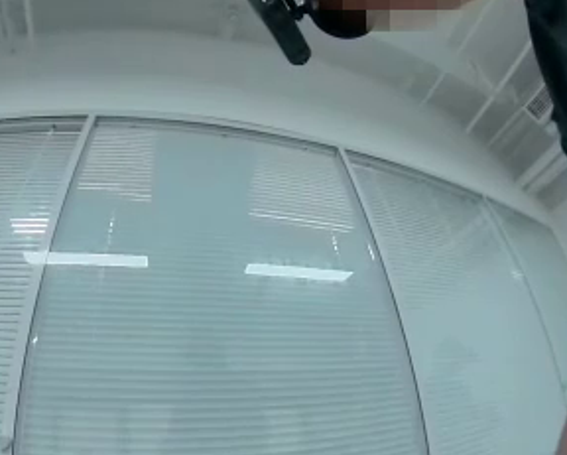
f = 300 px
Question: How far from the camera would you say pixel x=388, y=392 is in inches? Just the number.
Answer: 30.7

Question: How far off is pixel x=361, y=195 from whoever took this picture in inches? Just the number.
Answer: 51.2

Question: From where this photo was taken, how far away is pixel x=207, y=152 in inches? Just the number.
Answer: 45.5

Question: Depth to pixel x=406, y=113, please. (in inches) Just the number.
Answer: 85.9

